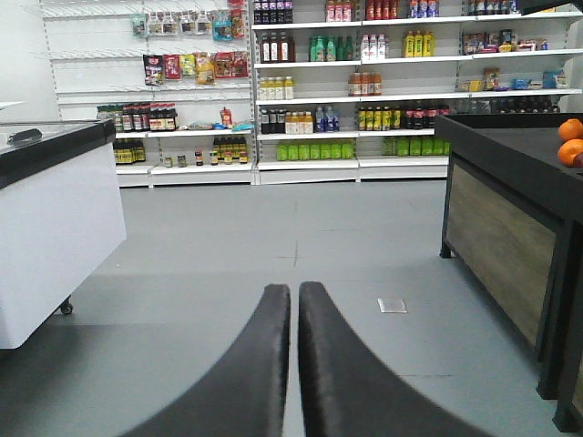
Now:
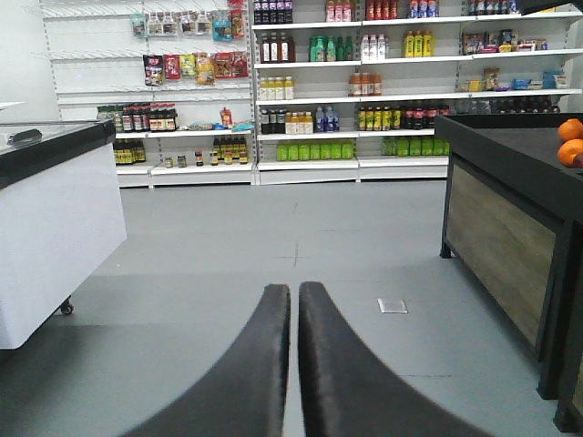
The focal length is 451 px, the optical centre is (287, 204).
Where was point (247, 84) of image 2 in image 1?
[247, 84]
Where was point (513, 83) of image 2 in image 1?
[513, 83]
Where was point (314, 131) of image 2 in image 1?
[314, 131]
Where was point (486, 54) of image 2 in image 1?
[486, 54]
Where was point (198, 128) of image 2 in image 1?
[198, 128]
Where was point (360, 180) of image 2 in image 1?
[360, 180]
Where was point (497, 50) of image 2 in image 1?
[497, 50]
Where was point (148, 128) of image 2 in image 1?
[148, 128]
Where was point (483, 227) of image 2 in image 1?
[483, 227]
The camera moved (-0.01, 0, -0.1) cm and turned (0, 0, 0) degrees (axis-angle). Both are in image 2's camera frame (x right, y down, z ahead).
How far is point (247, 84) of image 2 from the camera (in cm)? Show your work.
Match in image 1: (247, 84)
Lens distortion: small
With the camera's turn undone = (247, 84) rotated by (0, 0, 0) degrees = (247, 84)
Shift in x = 247 - 247 = 0 px, too small to triangulate
Depth by eye ≈ 410.7 cm
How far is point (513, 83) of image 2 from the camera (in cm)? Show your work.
Match in image 1: (513, 83)
Lens distortion: small
With the camera's turn undone = (513, 83) rotated by (0, 0, 0) degrees = (513, 83)
Shift in x = 513 - 513 = 0 px, too small to triangulate
Depth by eye ≈ 392.3 cm
